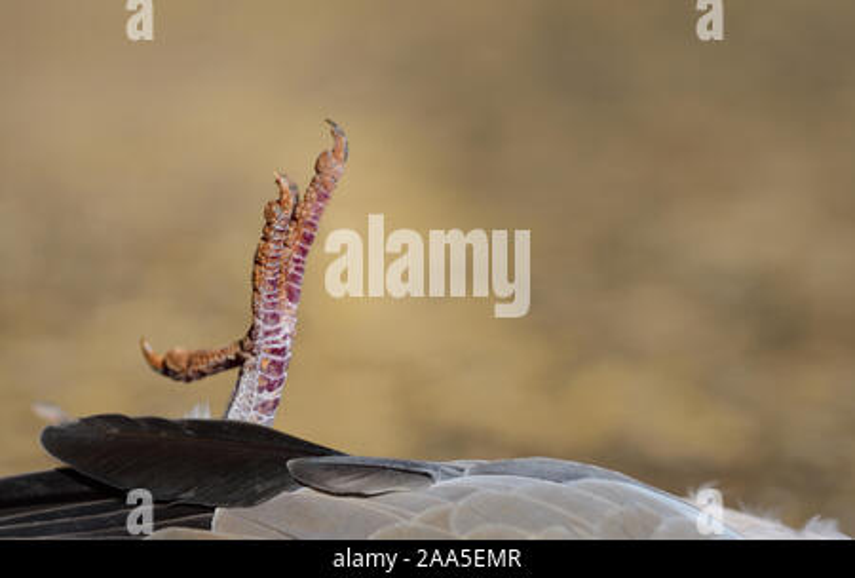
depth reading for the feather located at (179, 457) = 24.0 cm
